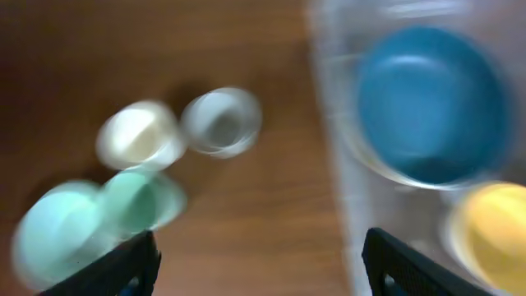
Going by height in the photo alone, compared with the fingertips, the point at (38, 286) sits lower.
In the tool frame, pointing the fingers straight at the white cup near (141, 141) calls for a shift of 0.18 metres left and 0.09 metres down.
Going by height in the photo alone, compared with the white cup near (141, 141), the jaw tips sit lower.
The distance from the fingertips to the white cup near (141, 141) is 0.34 metres.
